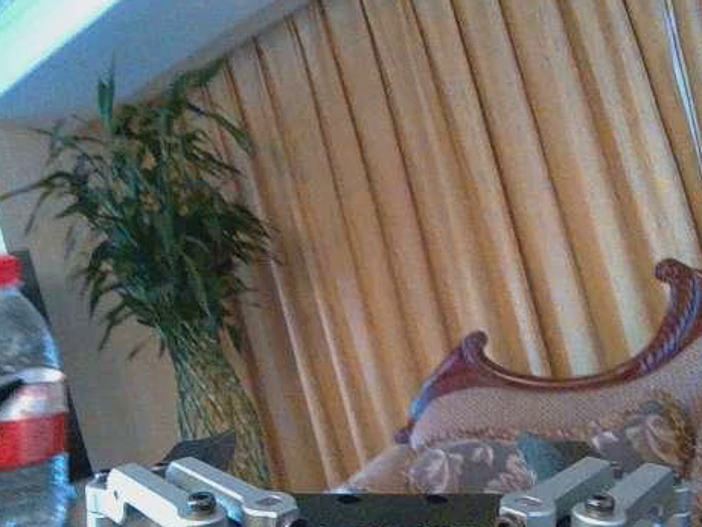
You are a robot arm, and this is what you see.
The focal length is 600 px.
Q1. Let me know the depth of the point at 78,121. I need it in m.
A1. 2.87

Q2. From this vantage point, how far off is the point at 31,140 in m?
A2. 2.76

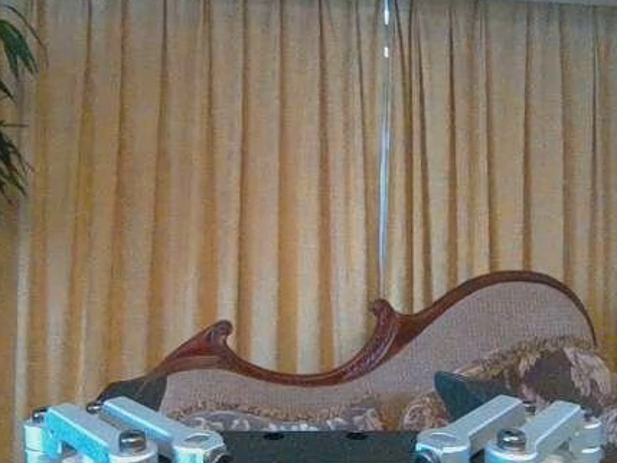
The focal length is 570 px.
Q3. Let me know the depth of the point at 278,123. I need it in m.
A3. 2.51

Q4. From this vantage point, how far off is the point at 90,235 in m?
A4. 2.36

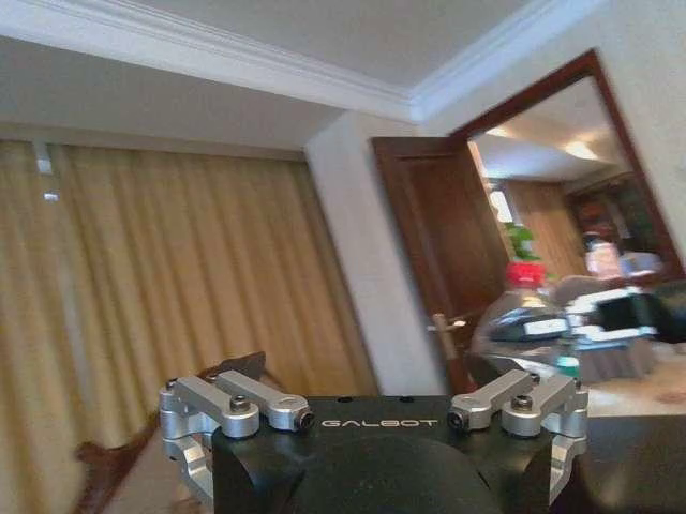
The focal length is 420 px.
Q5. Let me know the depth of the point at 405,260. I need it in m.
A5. 2.24

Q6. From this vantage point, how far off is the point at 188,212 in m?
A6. 2.46

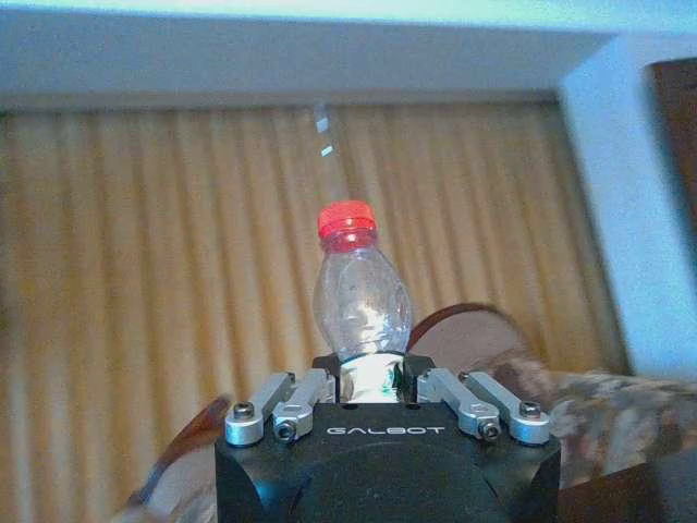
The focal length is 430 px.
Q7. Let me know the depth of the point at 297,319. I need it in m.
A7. 2.07

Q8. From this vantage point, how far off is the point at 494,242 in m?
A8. 2.44

